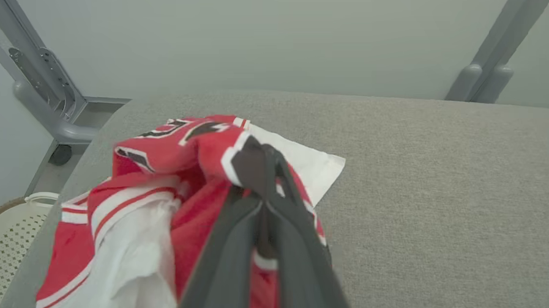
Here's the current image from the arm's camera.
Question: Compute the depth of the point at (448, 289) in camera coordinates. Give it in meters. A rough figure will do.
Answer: Estimated at 0.24 meters.

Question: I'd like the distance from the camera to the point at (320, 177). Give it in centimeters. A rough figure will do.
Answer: 30 centimeters.

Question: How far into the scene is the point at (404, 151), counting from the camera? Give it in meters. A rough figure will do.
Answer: Maybe 0.33 meters.

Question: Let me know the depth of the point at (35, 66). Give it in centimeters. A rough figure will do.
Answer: Its depth is about 62 centimeters.

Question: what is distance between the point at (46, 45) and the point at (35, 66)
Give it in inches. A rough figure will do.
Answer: It's about 3 inches.

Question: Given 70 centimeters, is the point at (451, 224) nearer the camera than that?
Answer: yes

